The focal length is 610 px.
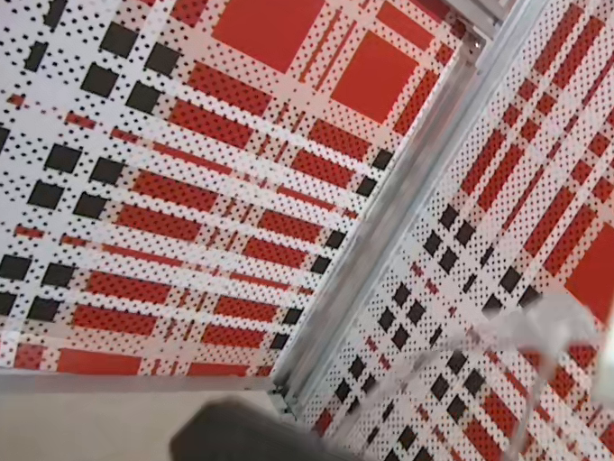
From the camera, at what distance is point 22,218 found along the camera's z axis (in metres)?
0.598

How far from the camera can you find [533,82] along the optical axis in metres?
0.607

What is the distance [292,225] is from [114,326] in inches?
7.28

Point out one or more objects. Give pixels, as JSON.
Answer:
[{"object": "blurred wire", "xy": [533, 342]}]

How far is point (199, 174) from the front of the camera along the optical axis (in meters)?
0.625

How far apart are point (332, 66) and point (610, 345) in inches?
20.47

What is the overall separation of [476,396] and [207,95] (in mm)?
353

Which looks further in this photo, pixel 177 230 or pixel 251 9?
pixel 177 230

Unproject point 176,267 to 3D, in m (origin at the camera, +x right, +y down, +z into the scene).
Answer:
(-0.113, 0.036, 0.670)

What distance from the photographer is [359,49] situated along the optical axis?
607mm

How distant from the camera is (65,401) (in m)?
0.607

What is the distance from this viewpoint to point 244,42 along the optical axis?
0.571 metres

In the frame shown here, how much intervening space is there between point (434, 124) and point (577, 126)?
0.164 m

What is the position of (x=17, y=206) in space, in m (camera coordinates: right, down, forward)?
(-0.207, -0.013, 0.592)

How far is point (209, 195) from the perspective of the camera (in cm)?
64.1

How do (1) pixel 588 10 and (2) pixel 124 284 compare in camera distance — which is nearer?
(1) pixel 588 10

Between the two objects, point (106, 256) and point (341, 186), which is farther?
point (341, 186)

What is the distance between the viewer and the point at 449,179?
0.672 metres
